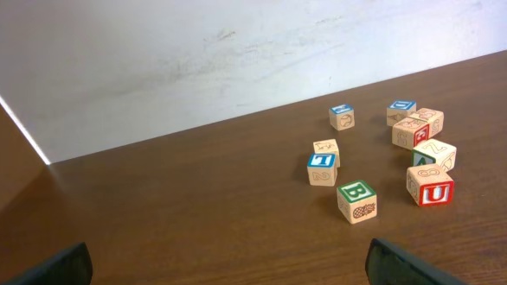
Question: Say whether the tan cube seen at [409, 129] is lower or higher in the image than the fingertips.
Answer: Higher.

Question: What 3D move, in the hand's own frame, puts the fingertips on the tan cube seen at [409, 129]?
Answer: Right by 232 millimetres; down by 57 millimetres; forward by 270 millimetres.

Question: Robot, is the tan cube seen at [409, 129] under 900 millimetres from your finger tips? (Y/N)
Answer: Y.

